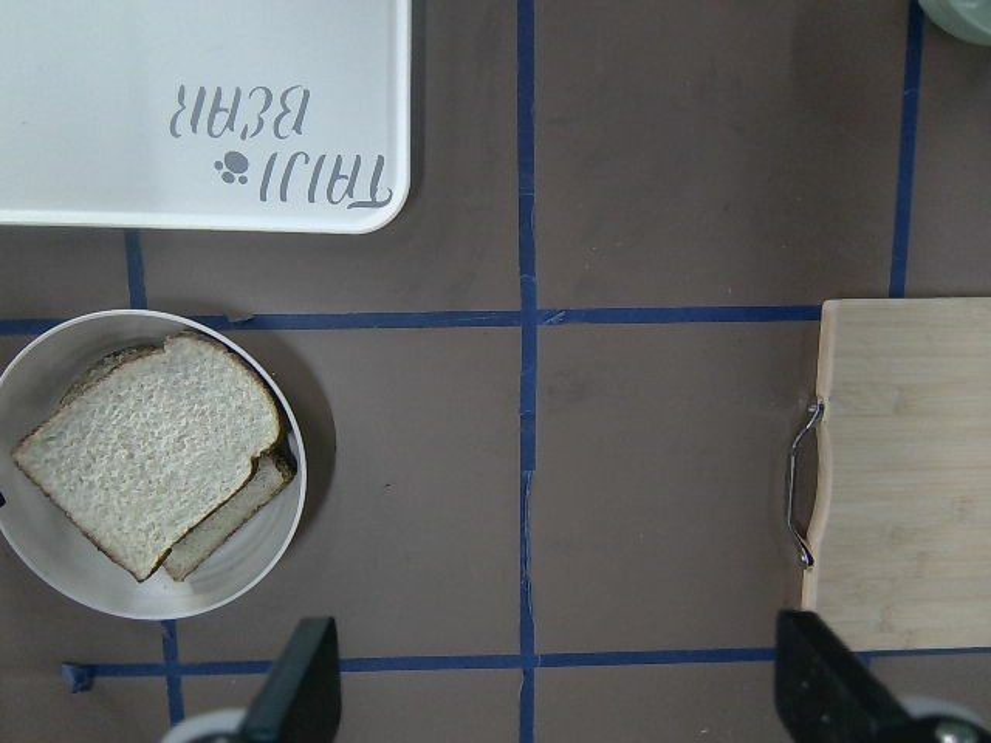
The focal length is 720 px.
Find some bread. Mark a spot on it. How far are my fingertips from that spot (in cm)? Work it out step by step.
Where the fingertips would meet: pixel (552, 636), depth ≈ 16.0 cm
Bread: pixel (157, 440), depth ≈ 43.0 cm
Ahead = object depth − fingertip depth = 43.0 − 16.0 = 27.0 cm
Right of the fingertips ≈ -21.9 cm
Down from the fingertips ≈ -1.6 cm
Total distance = √(ahead² + right² + down²) = √(27.0² + (-21.9)² + (-1.6)²) = 34.8 cm
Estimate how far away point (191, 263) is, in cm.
44.8
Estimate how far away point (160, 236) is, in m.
0.445
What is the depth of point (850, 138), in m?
0.444
